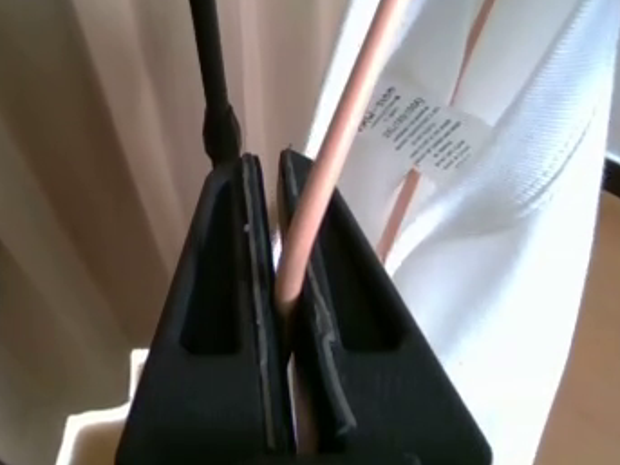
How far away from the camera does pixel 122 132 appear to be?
0.751 metres

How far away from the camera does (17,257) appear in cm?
73.2

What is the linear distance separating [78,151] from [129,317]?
0.419 m

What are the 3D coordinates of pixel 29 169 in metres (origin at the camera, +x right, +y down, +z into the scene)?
(-0.351, -0.079, 0.691)

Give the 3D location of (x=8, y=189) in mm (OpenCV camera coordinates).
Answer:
(-368, -52, 670)

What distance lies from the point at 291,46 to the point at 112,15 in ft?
0.974

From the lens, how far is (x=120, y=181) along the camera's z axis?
808 millimetres

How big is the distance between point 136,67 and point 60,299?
39.2 centimetres

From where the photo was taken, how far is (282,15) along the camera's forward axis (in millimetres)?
799

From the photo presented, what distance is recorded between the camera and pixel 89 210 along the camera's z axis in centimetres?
80.5

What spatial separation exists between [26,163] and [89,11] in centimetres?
20.8

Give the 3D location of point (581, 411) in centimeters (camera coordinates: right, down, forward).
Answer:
(49.6, 33.1, 118.9)

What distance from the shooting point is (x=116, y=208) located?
2.751 feet

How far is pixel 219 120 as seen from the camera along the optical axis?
501mm

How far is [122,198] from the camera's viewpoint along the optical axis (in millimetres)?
830

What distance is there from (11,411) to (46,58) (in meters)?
0.639

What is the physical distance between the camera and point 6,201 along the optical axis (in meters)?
0.672
